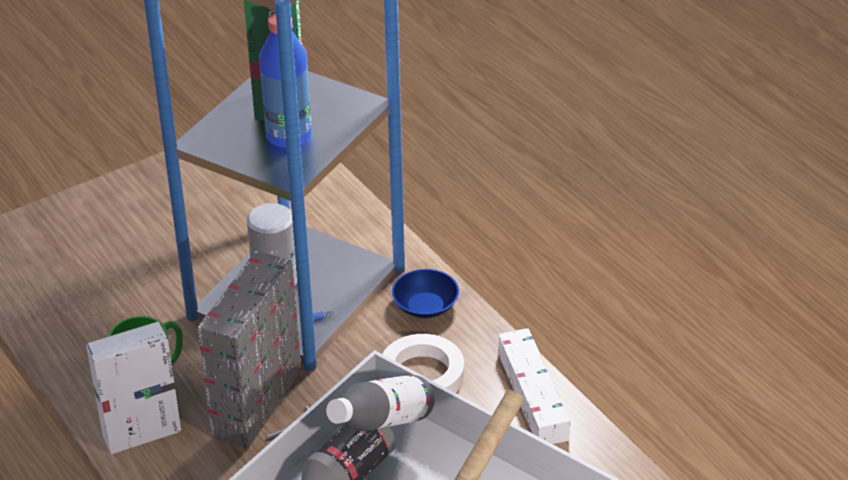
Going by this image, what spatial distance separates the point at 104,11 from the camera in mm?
4549

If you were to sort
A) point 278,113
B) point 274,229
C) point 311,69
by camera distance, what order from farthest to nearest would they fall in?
point 311,69 → point 274,229 → point 278,113

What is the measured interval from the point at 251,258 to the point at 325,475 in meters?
0.310

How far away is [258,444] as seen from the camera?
2.425 m

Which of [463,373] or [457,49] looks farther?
[457,49]

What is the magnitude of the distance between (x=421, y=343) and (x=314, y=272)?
0.740 feet

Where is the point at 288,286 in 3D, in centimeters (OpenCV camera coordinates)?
(-17.9, 6.1, 240.9)

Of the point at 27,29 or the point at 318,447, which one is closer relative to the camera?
the point at 318,447

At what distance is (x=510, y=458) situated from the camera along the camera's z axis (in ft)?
7.806

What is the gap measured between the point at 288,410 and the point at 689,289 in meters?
1.454

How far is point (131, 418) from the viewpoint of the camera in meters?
2.391

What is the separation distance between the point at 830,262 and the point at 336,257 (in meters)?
1.463

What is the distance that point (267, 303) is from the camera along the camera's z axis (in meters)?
2.356

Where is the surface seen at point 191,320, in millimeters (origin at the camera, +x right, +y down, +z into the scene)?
(-333, 115, 2610)

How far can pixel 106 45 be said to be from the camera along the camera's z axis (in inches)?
174.54

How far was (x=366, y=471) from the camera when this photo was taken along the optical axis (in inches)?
91.96

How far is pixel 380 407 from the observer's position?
2.267 metres
